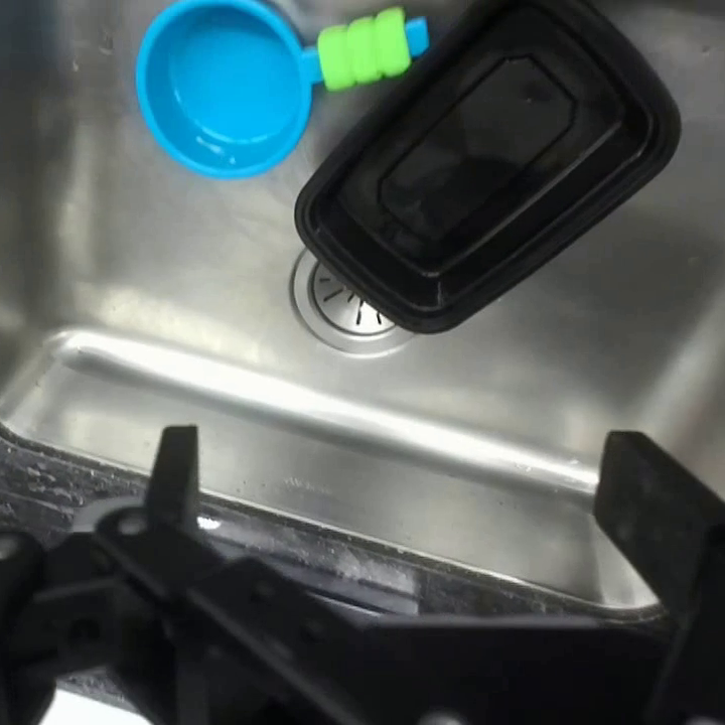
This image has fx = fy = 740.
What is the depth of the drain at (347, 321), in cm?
63.2
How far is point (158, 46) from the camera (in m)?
0.481
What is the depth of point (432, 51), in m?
0.451
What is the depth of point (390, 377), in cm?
63.7
